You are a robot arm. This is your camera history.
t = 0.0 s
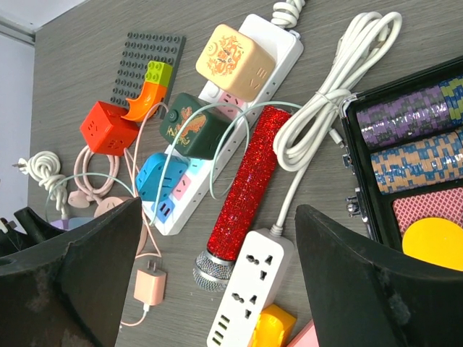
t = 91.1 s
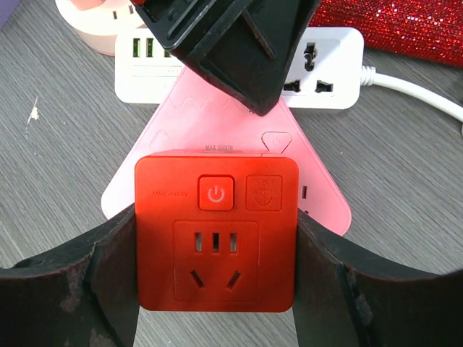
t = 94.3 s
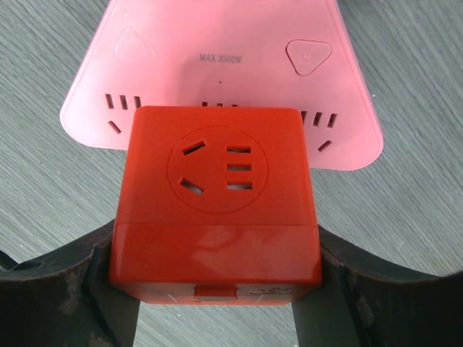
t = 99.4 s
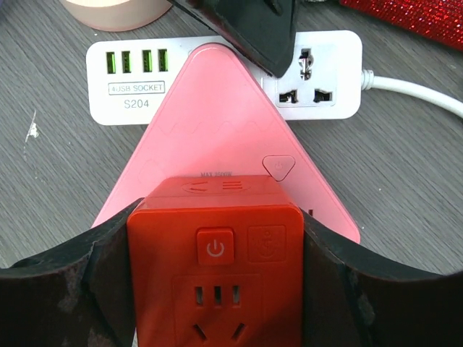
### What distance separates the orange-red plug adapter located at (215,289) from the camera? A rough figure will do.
About 108 mm.

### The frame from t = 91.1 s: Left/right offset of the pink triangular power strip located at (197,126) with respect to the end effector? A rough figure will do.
12 mm to the left.

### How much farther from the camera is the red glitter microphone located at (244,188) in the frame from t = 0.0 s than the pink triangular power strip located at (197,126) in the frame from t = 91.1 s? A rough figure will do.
180 mm.

